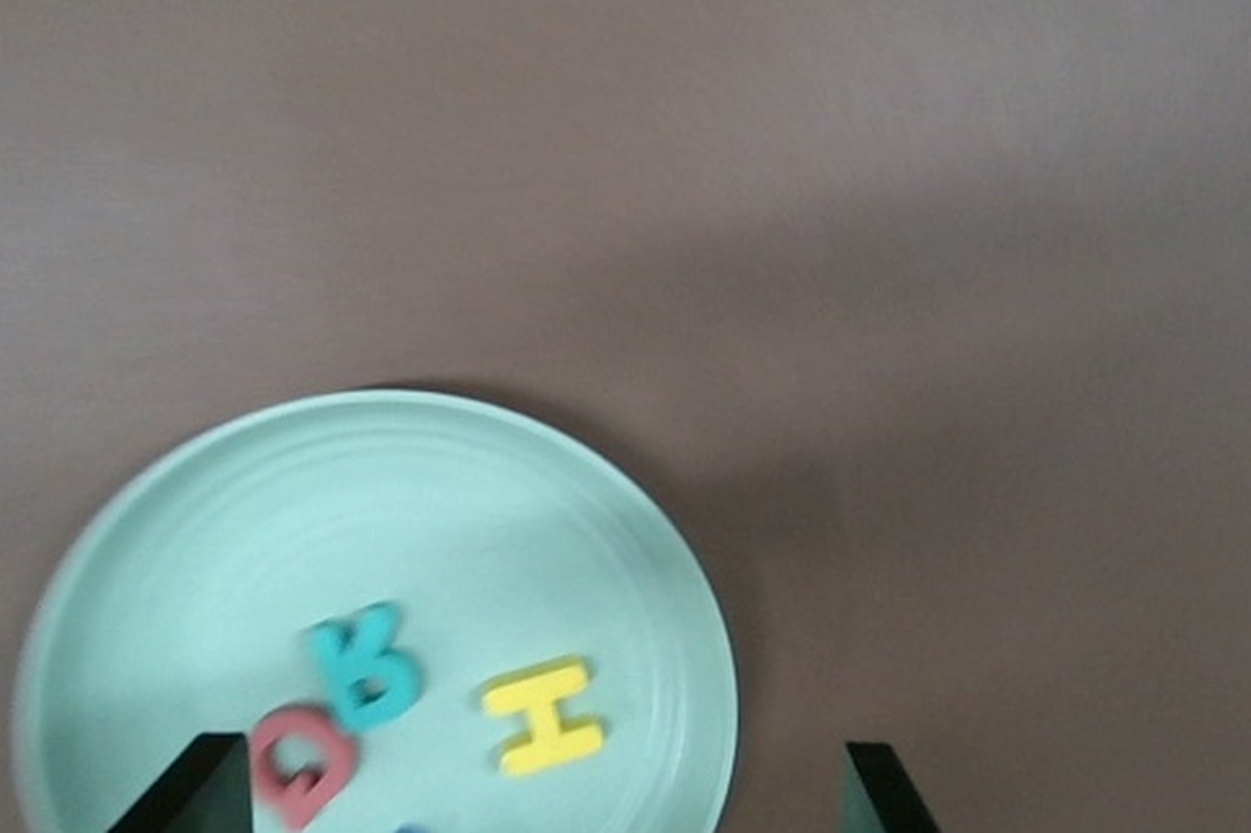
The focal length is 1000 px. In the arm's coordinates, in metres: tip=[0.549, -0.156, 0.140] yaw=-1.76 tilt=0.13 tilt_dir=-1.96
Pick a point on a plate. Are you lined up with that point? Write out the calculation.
Plate: at (444, 517)
Where the gripper would land: (518, 566)
Gap right in the picture ≈ -0.022 m
Gap up in the picture ≈ 0.017 m
Picture right, in the arm's axes = (cos(yaw), sin(yaw)) = (cos(-1.76), sin(-1.76)) = (-0.188, -0.982)
Picture up, in the arm's axes = (-sin(yaw), cos(yaw)) = (0.982, -0.188)
Move = gap right × picture right + gap up × picture up = -0.022 × (-0.188, -0.982) + 0.017 × (0.982, -0.188) = (0.021, 0.018) m
Goal = tip + move = (0.549, -0.156) + (0.021, 0.018) = (0.570, -0.138) m
Distance to move = √(0.021² + 0.018²) = 0.028 m
Lined up (within 0.02 m)? 0.028 ≥ 0.02, so no
